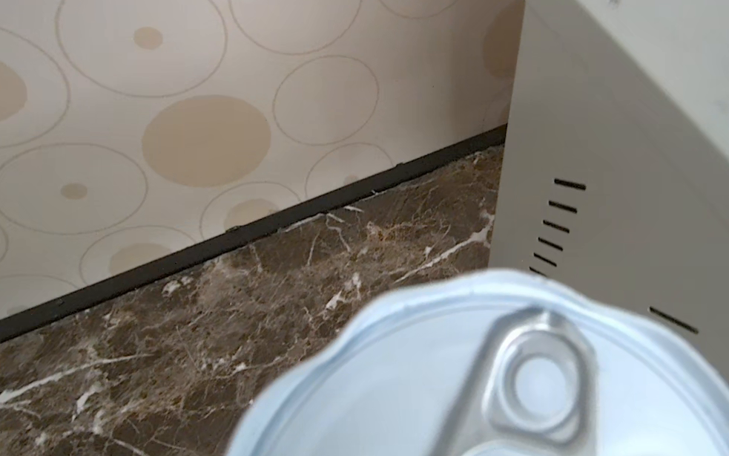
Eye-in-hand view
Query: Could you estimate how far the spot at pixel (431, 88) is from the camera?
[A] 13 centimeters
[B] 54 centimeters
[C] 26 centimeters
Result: B
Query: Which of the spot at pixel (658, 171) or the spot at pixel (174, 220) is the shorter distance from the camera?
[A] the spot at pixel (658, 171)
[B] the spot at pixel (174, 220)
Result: A
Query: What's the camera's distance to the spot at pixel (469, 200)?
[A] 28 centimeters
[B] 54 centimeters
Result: B
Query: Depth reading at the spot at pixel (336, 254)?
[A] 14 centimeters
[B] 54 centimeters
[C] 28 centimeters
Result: B
